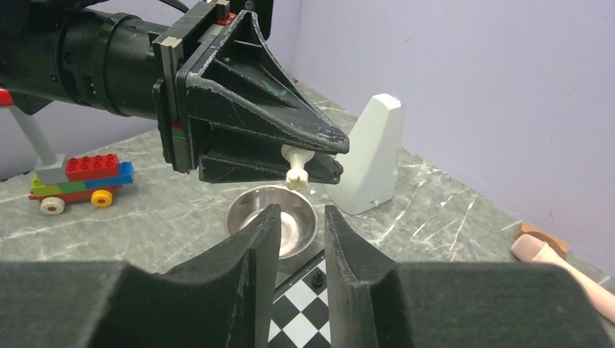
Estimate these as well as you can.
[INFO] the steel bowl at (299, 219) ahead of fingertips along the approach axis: 18.9 cm
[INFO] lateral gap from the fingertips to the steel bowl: left 1.7 cm
